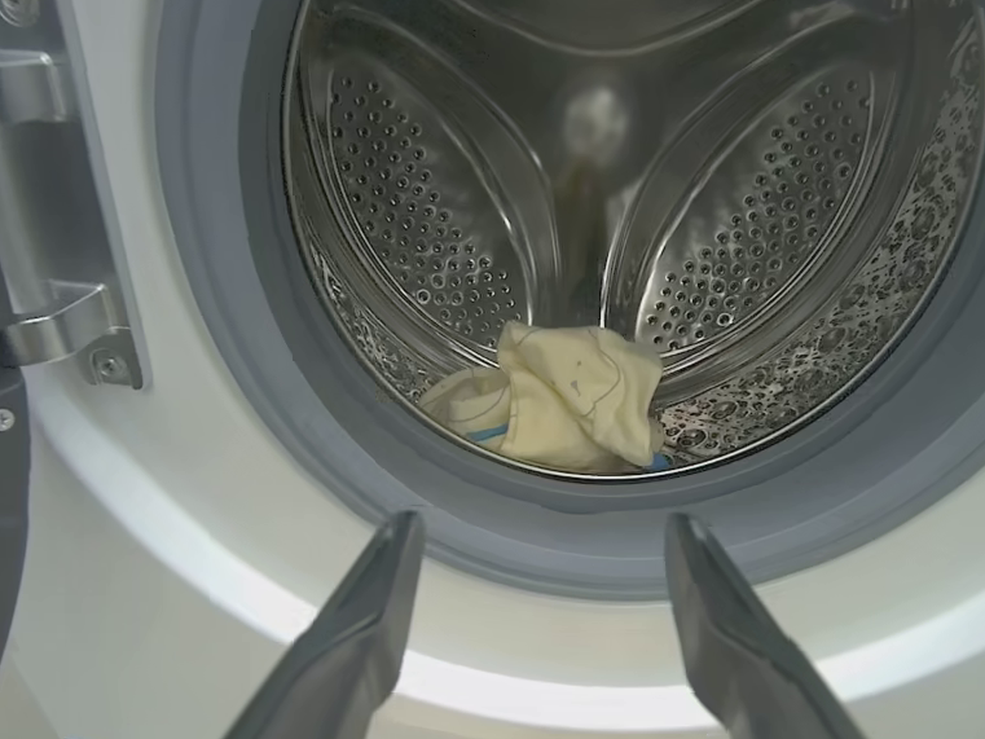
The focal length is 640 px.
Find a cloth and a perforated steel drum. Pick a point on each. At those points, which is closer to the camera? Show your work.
Cloth: at (555, 407), depth ~ 35.6 cm
Perforated steel drum: at (664, 165), depth ~ 54.3 cm
Comparison: 35.6 < 54.3
Answer: cloth
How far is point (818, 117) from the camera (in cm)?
52.9
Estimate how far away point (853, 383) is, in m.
0.327
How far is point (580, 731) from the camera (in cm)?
31.7
